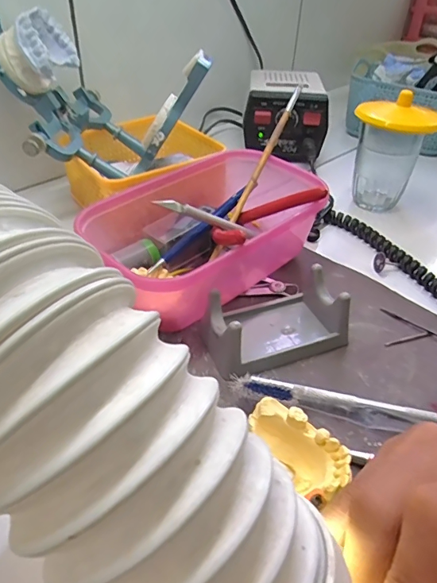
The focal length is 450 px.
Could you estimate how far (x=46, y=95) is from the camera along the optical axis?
413mm

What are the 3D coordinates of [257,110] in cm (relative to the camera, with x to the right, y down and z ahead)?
(4.6, -21.8, 54.1)

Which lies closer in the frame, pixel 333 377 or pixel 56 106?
pixel 333 377

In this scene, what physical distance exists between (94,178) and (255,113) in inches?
9.49

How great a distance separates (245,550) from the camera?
0.320 ft

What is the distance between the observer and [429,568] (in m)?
0.119

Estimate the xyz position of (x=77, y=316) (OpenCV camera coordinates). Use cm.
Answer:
(-2.9, 0.5, 9.2)

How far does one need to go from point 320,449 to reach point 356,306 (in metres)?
0.161

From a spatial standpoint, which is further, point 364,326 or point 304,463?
point 364,326

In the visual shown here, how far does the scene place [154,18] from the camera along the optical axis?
1.987 ft

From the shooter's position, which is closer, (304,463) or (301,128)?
(304,463)

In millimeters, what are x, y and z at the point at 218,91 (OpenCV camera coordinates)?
(-1, -301, 680)

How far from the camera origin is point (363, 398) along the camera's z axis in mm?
280

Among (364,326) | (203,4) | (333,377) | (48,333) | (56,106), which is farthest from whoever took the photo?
(203,4)

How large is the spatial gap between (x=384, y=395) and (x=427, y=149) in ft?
1.461

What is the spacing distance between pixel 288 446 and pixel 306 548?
12.7 centimetres

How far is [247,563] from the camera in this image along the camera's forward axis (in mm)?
96

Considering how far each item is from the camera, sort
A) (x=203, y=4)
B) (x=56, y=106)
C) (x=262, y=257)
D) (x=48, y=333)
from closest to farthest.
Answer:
(x=48, y=333) < (x=262, y=257) < (x=56, y=106) < (x=203, y=4)

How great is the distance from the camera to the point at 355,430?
0.271 meters

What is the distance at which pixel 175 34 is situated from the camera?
0.621 m

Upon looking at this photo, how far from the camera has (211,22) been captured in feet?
1.984

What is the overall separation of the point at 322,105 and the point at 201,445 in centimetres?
51.8

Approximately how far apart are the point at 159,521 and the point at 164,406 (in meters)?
0.022
